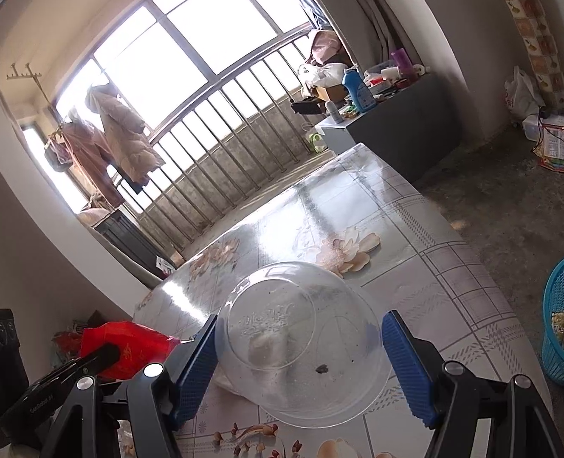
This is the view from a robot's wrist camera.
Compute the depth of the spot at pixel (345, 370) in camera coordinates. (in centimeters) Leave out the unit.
8.4
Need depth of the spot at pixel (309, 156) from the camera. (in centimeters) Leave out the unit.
234.5
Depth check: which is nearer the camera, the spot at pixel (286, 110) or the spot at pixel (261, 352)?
spot at pixel (261, 352)
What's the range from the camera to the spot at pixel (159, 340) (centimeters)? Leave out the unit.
19.6
